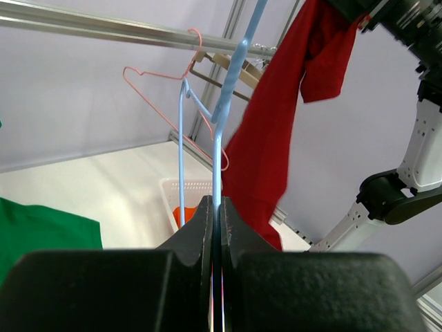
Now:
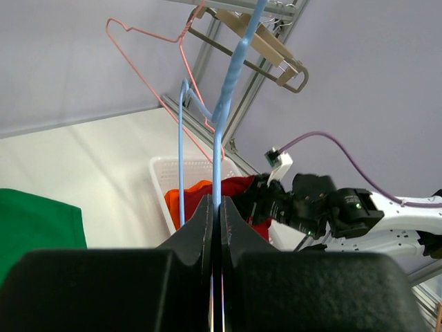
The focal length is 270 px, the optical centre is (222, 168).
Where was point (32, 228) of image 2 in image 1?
[59, 237]
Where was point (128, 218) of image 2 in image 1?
[140, 232]
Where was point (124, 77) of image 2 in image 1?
[138, 114]
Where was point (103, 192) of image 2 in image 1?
[119, 210]
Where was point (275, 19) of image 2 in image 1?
[262, 59]
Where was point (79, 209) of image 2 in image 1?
[98, 222]
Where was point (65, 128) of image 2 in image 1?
[88, 158]
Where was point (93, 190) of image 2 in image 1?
[110, 208]
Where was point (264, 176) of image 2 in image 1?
moved
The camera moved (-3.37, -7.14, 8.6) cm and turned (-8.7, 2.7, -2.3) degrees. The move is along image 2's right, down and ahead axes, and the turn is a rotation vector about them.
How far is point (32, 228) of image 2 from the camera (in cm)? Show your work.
Same point in image 1: (59, 237)
Lens distortion: small
With the camera's turn undone = (59, 237) rotated by (8.7, -2.7, 2.3) degrees = (44, 189)
Disparity in y = 189 - 228 = -39 px
Pixels from centre = 189 - 168 = 21 px
Depth = (focal length · move down - pixels from centre · move ahead) / disparity = (270 · (-7.14) - 21 · 8.6) / (-39) = (-1927.8 - 180.6) / (-39) = -2108.4 / (-39) = 54.1 cm
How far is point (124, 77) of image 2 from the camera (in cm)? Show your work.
Same point in image 1: (138, 114)
Lens distortion: small
With the camera's turn undone = (138, 114) rotated by (8.7, -2.7, 2.3) degrees = (123, 65)
Disparity in y = 65 - 77 = -12 px
Pixels from centre = 65 - 168 = -103 px
Depth = (focal length · move down - pixels from centre · move ahead) / disparity = (270 · (-7.14) - (-103) · 8.6) / (-12) = (-1927.8 - (-885.8)) / (-12) = -1042 / (-12) = 86.8 cm
